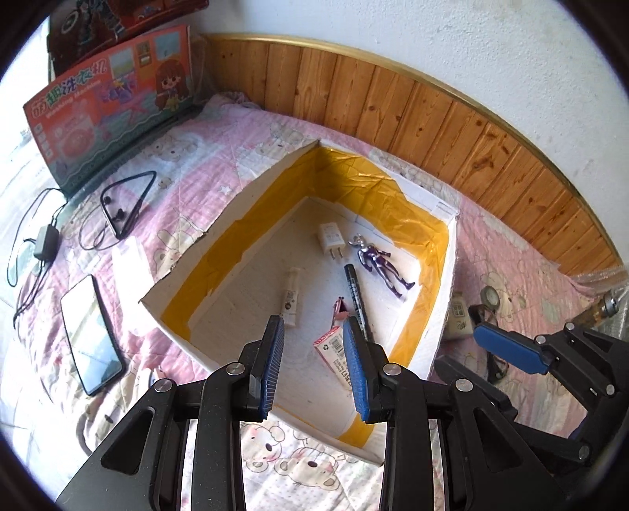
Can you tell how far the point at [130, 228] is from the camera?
12.7 in
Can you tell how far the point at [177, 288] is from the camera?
7.9 in
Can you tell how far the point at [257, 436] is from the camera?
8.3 in
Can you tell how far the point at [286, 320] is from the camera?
11.2 in
